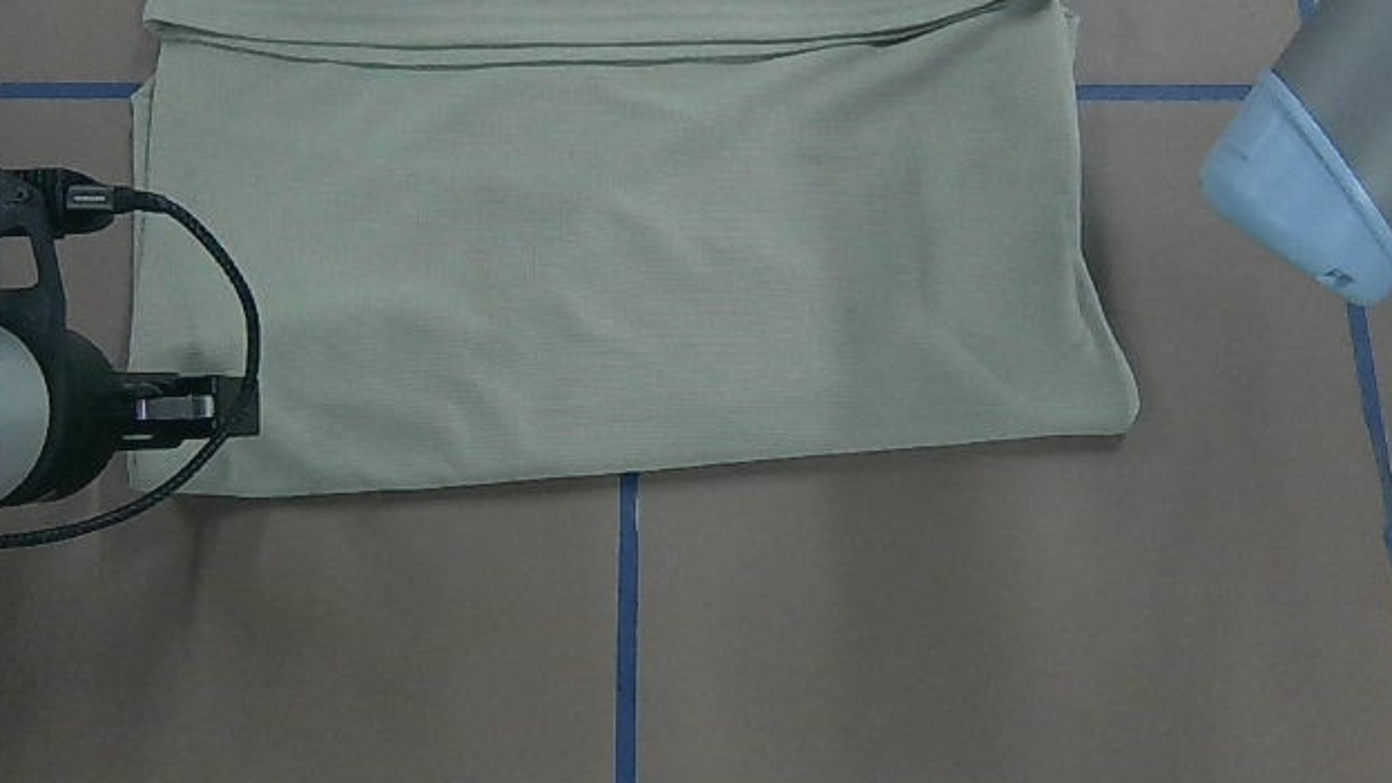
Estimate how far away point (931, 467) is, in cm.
82.3
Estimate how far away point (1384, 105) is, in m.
0.489
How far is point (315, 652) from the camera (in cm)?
78.7
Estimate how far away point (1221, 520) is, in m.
0.816
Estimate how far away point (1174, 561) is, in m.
0.808
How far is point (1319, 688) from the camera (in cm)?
78.7
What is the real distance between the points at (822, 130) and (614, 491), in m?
0.235
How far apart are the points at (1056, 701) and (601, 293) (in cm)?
31.5
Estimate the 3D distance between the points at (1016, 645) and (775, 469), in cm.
15.1
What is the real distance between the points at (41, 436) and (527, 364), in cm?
28.8
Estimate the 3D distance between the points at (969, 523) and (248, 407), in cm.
37.0
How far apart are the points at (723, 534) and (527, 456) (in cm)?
10.9
